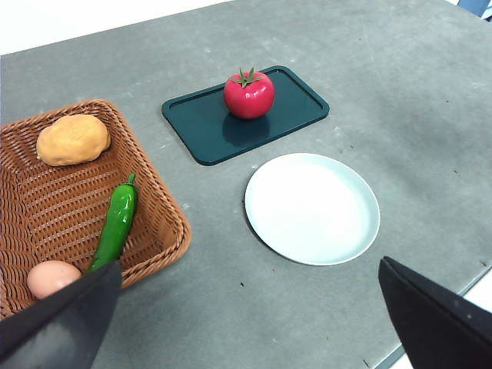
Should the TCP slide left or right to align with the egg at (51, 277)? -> Hmm, left.
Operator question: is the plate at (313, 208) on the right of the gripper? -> Yes.
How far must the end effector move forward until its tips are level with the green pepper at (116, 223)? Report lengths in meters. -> Still 0.270 meters.
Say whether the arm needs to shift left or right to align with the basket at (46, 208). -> Going by the photo, left.
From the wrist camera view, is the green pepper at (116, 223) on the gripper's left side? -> Yes.
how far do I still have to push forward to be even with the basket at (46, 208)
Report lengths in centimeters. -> About 31.1 centimeters.
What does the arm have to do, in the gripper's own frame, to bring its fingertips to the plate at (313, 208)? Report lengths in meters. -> The TCP reaches the plate at (313, 208) after a tool-frame translation of 0.086 meters to the right, 0.133 meters down and 0.346 meters forward.
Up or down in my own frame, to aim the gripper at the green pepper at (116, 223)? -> Shift down.
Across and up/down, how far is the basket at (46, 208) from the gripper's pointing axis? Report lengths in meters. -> It's 0.268 meters to the left and 0.118 meters down in the gripper's frame.
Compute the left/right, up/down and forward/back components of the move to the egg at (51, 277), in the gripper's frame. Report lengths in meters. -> Measured from the fingertips in the end effector's frame, the egg at (51, 277) lies 0.208 meters to the left, 0.146 meters down and 0.201 meters forward.
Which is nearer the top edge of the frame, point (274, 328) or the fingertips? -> The fingertips are closer to the top edge than point (274, 328).
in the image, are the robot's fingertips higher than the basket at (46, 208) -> No.
